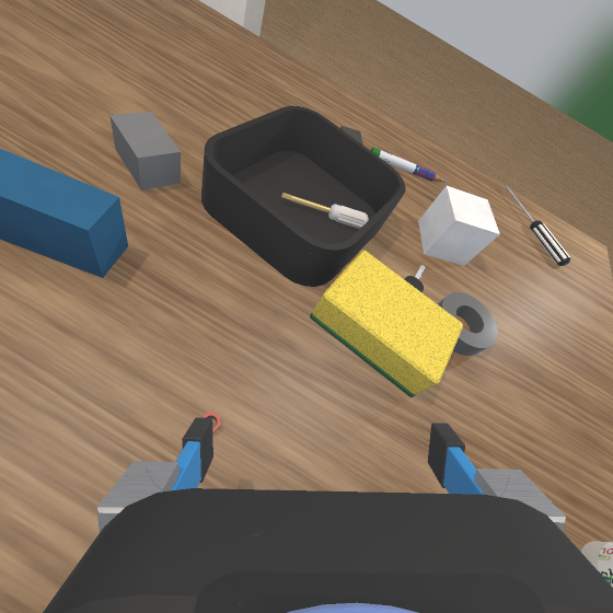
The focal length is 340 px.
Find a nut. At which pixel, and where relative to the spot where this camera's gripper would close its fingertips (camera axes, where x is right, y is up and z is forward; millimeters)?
(216,418), offset (-69, -15, 76)

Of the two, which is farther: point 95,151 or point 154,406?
point 95,151

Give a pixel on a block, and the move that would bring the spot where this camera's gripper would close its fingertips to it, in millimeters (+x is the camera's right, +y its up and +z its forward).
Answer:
[59,216], offset (-167, 120, 64)

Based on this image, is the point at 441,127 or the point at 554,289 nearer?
the point at 554,289

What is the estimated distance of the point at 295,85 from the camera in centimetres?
51.4

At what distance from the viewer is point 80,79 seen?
37.3 cm

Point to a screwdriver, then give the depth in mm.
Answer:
[335, 211], 364 mm

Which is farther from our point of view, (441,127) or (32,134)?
(441,127)

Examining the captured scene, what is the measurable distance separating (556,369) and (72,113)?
0.576 meters

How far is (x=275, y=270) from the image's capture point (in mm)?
320

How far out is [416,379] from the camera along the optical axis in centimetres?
27.4

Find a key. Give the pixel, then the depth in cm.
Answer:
(416, 279), 37.0 cm

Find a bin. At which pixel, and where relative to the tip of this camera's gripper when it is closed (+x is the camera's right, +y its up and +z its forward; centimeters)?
[303,171], offset (-1.0, 22.4, 25.1)

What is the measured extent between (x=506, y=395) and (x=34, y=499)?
373 millimetres

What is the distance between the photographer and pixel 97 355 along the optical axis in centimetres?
23.4

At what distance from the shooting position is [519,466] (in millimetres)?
292

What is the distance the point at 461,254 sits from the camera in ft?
1.306

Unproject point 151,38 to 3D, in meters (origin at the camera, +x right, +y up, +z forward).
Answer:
(-0.210, 0.363, 0.459)

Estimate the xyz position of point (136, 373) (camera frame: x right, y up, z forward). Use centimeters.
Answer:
(-11.9, -4.7, 23.6)

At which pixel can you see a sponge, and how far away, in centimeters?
(389, 324), 27.8 centimeters

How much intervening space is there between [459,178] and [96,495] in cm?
57.3

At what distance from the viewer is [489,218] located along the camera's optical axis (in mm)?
379

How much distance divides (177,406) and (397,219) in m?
0.328
